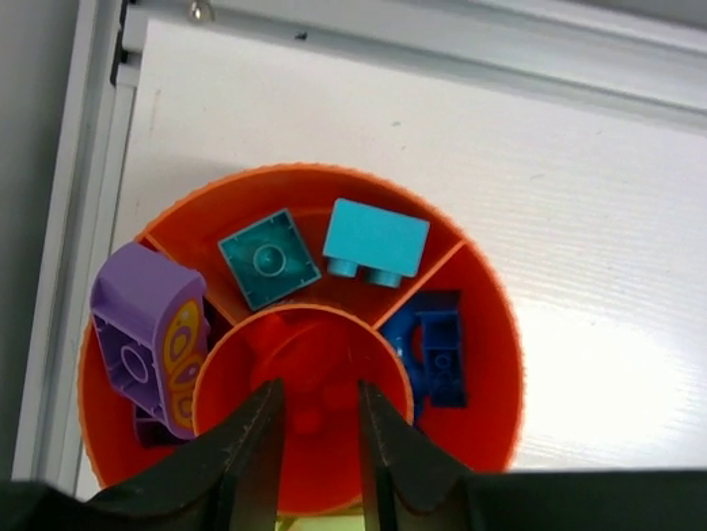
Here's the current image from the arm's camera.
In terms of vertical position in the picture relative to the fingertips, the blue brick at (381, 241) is further up.
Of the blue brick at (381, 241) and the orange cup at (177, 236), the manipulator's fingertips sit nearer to the blue brick.
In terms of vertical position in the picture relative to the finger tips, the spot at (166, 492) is further down.
